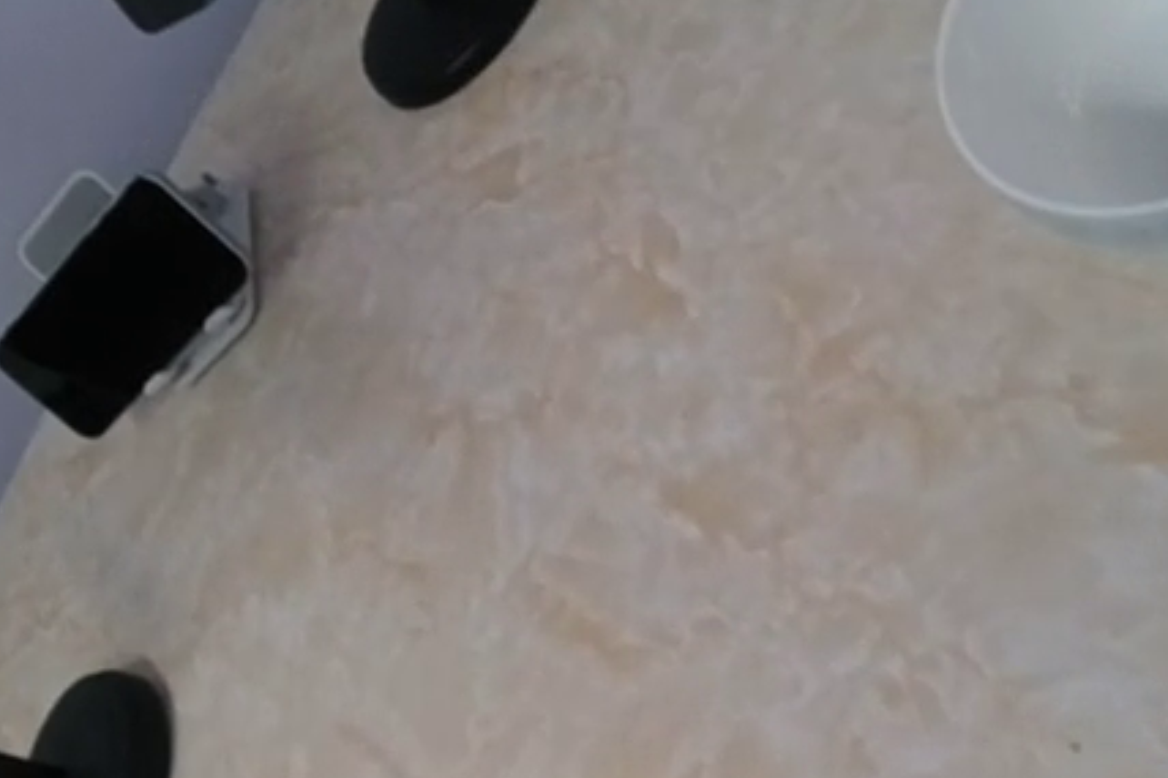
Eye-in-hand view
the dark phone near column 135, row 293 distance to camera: 617 millimeters
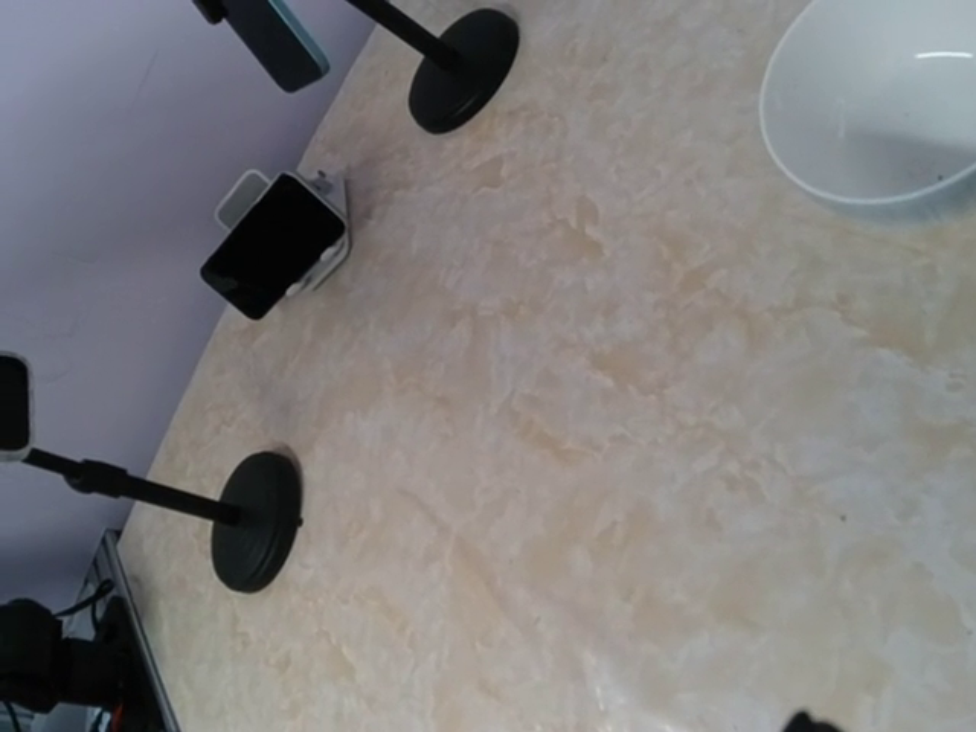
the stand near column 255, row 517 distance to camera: 573 millimeters
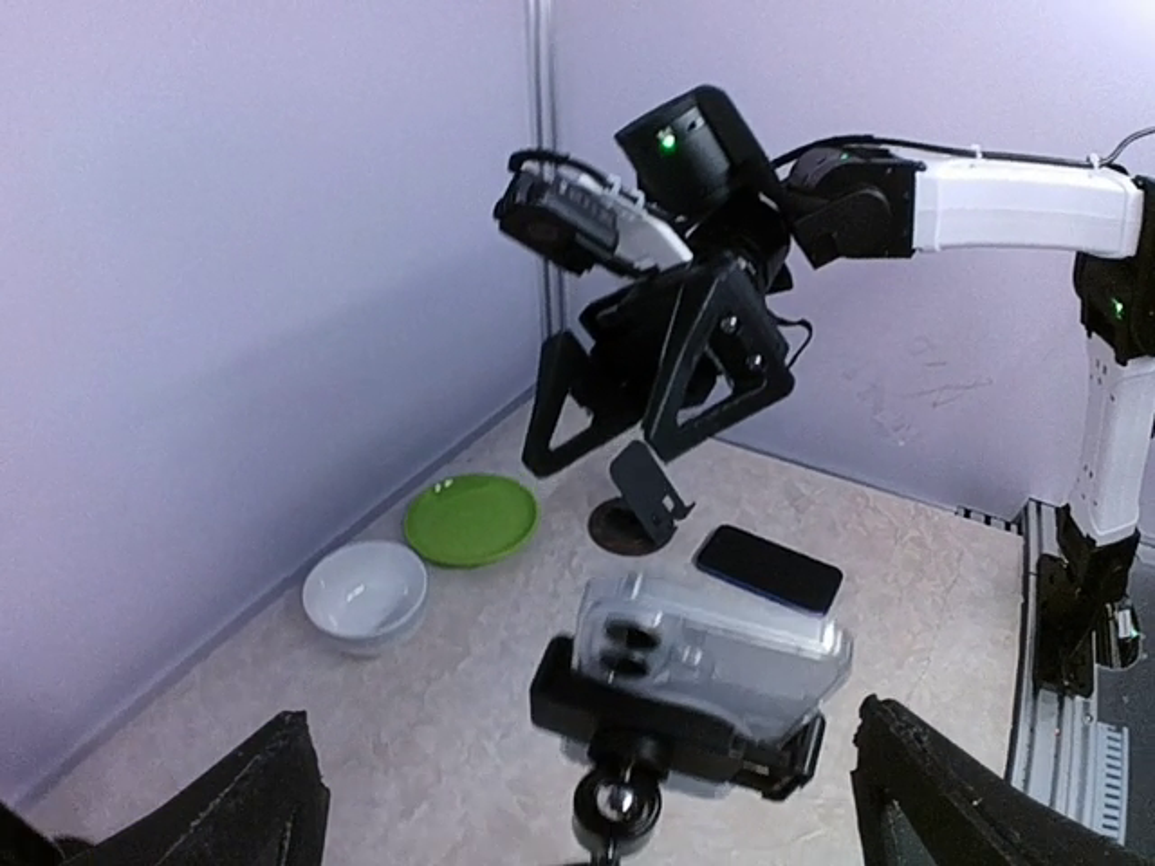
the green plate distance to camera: 699 millimeters
